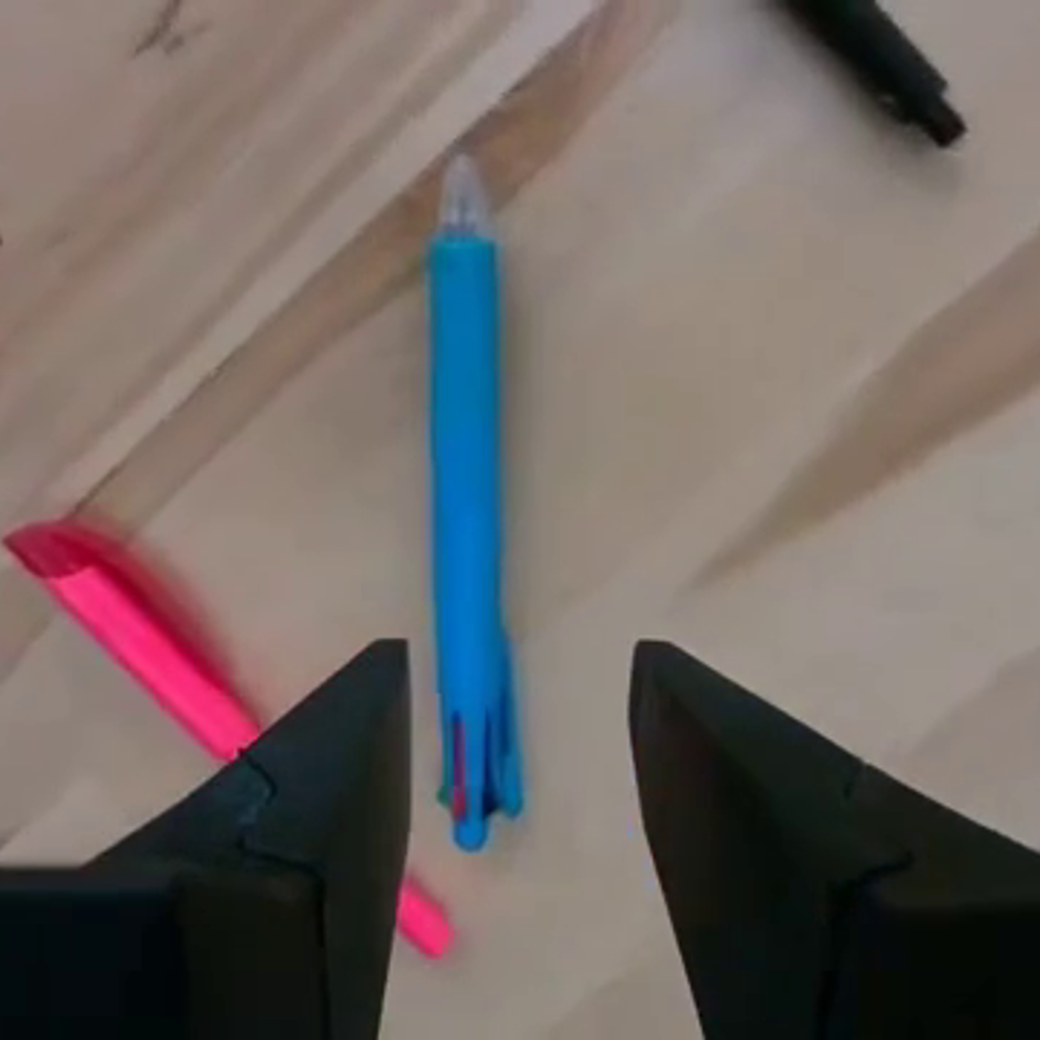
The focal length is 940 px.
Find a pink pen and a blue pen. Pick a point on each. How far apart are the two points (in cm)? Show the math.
Pink pen: at (111, 593), depth ≈ 19.1 cm
Blue pen: at (483, 793), depth ≈ 21.0 cm
Difference across the image ≈ 8.9 cm
Depth difference = 21.0 − 19.1 = 1.9 cm
Total distance = √(difference across the image² + depth difference²) = √(8.9² + 1.9²) = 9.1 cm
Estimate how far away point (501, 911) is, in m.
0.231
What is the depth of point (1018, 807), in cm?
23.9
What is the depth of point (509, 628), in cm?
20.9
